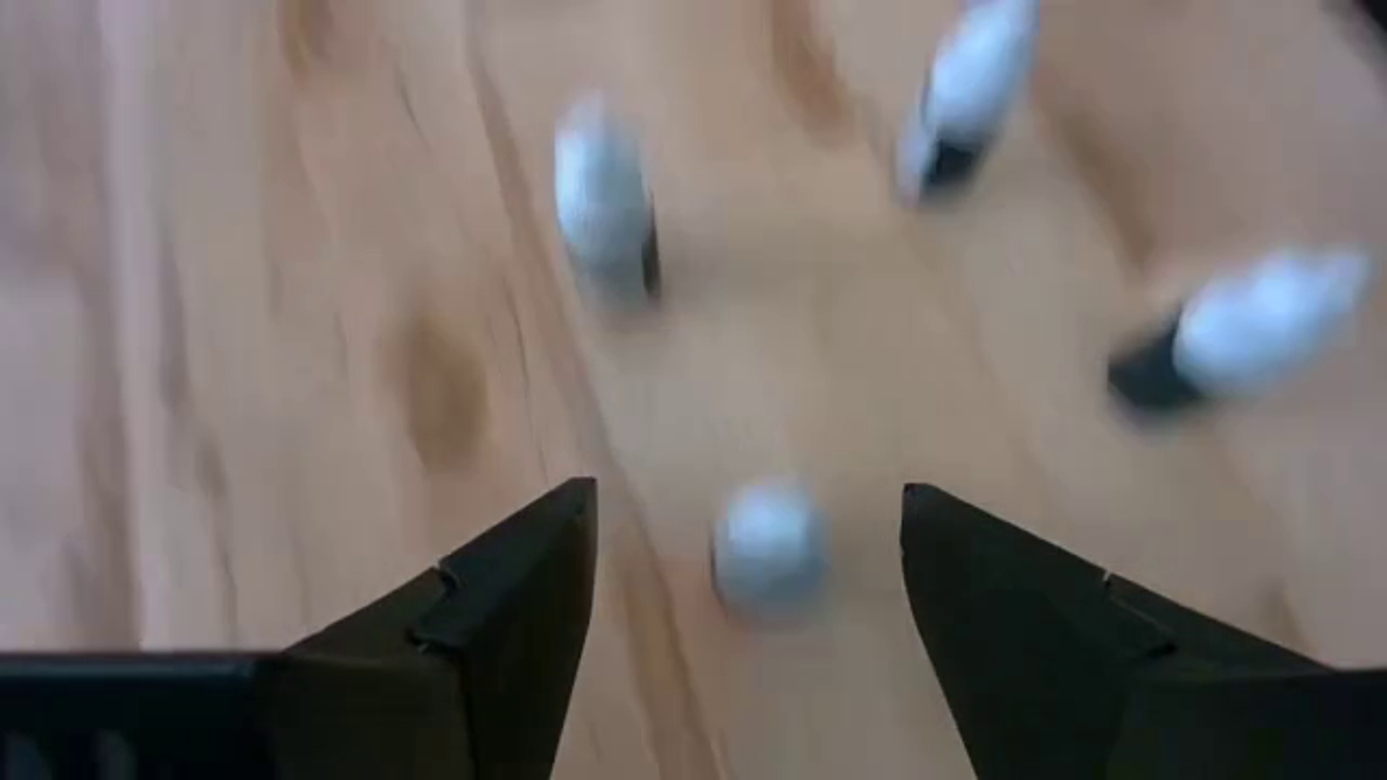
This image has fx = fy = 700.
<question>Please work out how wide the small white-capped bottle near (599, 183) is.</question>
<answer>About 1.6 centimetres.</answer>
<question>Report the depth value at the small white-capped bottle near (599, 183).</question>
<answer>About 11.9 centimetres.</answer>
